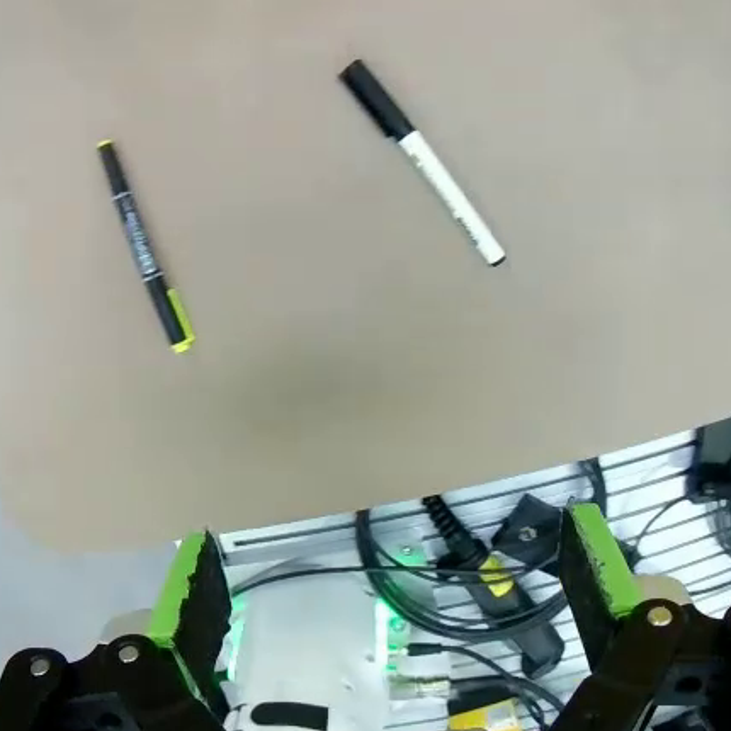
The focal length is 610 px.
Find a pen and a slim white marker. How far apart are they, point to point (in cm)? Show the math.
Pen: pixel (164, 296), depth: about 35.1 cm
Slim white marker: pixel (373, 96), depth: about 31.2 cm
Offset across the image: about 16.1 cm
Depth offset = 35.1 - 31.2 = 3.9 cm
Straight-line distance = sqrt(offset across the image^2 + depth offset^2) = sqrt(16.1^2 + 3.9^2) = 16.6 cm
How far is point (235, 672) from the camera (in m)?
0.483
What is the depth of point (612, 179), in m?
0.325
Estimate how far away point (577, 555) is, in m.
0.116
